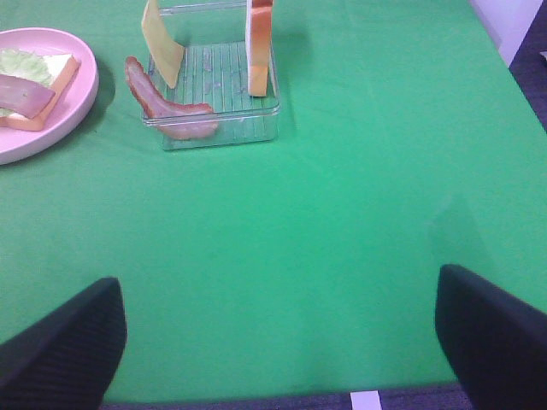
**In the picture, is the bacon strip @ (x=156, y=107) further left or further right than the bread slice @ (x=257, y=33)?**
left

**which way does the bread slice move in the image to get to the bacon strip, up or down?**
down

